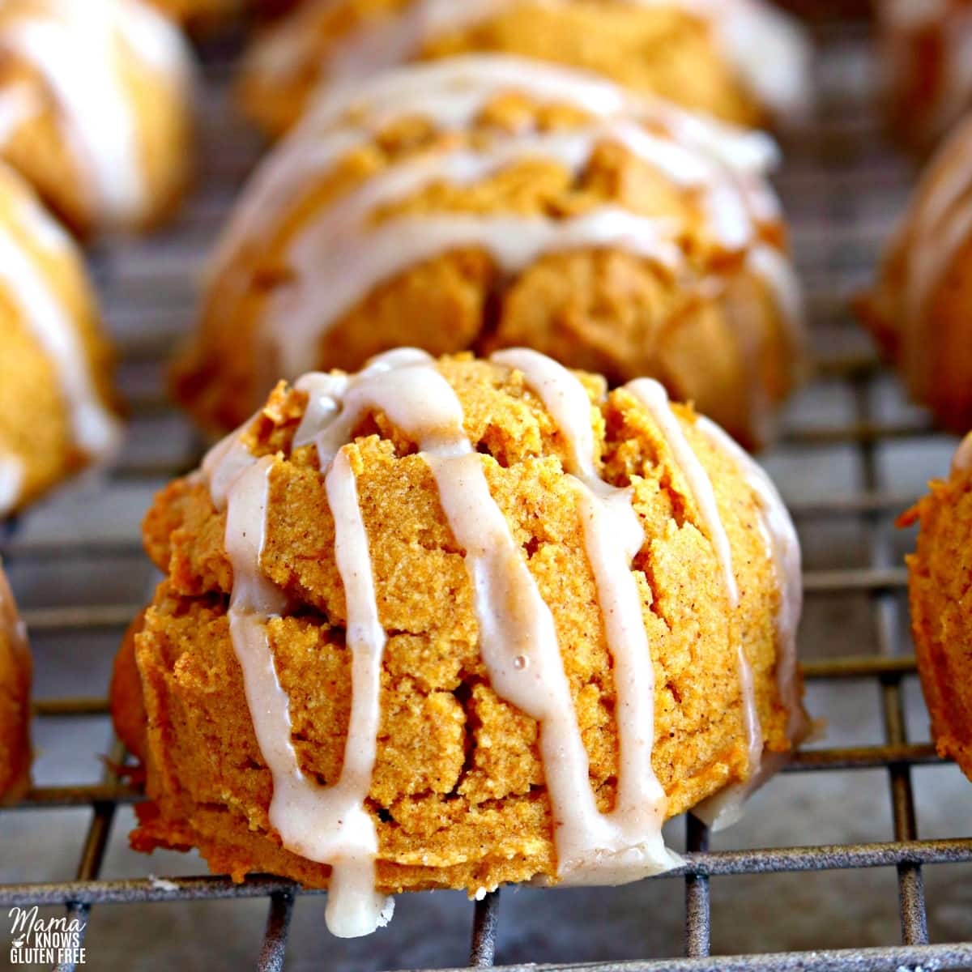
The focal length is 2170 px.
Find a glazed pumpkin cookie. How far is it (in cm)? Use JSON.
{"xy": [460, 631], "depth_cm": 18.1}
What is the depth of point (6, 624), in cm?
20.1
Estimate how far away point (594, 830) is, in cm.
18.3
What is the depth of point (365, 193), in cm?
23.5
